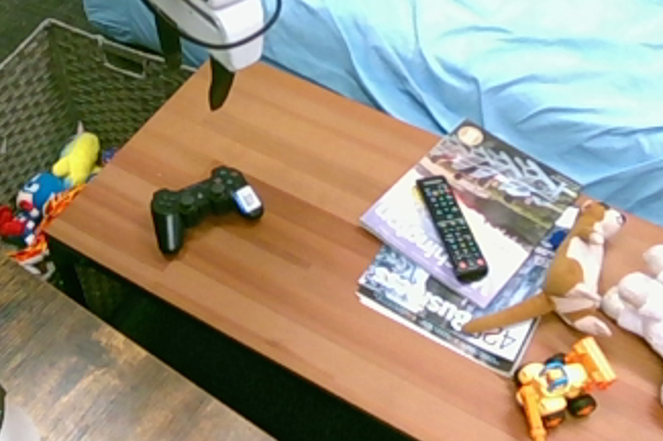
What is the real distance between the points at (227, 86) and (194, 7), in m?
0.114
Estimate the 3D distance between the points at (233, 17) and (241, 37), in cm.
2.6
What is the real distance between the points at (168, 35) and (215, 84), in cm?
9.1
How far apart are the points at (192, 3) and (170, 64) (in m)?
0.145
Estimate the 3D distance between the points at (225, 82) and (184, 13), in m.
0.094
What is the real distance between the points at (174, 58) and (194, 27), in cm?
11.6
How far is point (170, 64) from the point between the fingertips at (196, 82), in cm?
4.2
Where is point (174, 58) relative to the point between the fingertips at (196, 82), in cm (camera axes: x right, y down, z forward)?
-2.8, -3.0, 1.1
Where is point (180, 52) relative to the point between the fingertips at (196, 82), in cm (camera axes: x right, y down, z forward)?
-2.1, -3.8, 1.2
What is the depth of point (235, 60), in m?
0.858
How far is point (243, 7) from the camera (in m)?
0.829
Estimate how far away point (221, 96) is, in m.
0.959
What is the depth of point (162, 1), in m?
0.928
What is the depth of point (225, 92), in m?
0.958
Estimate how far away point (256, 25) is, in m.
0.845
